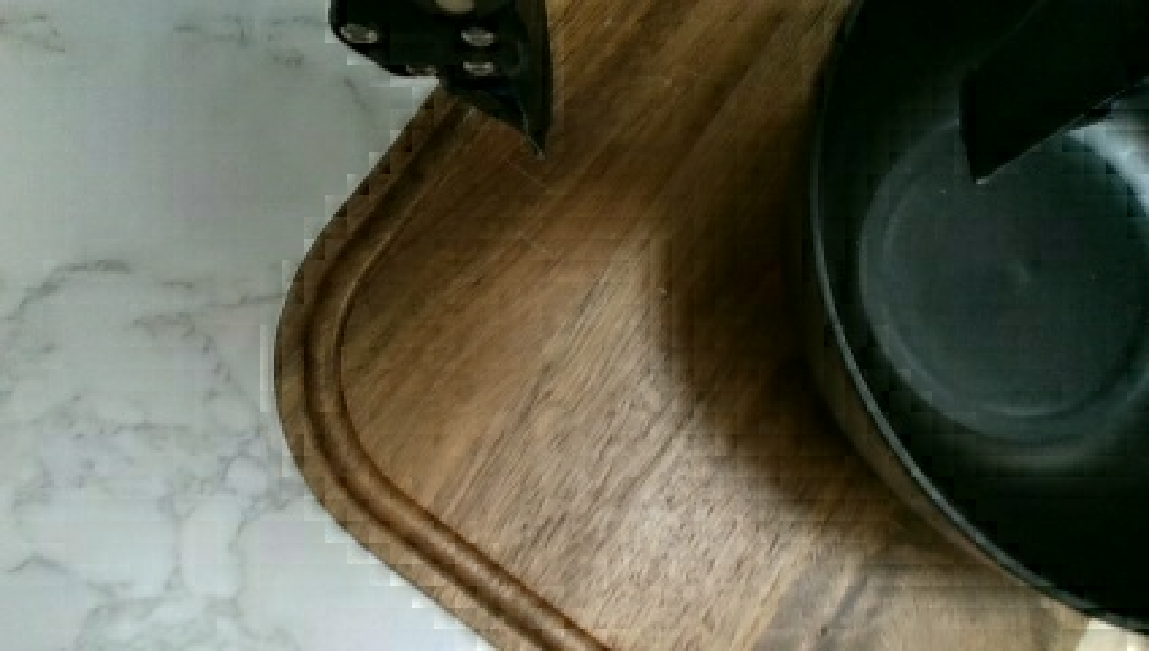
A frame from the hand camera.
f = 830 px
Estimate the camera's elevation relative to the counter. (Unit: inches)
9 inches
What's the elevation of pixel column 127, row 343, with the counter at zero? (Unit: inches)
0 inches
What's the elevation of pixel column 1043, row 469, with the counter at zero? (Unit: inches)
1 inch
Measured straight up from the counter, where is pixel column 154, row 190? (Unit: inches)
0 inches
